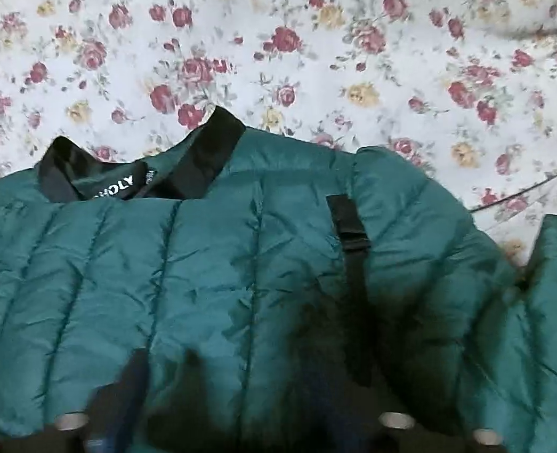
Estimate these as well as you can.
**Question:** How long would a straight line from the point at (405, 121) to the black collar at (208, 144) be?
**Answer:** ~15.8 centimeters

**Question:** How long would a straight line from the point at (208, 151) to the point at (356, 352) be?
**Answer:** ~15.9 centimeters

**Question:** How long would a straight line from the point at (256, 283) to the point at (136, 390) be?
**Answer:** ~8.4 centimeters

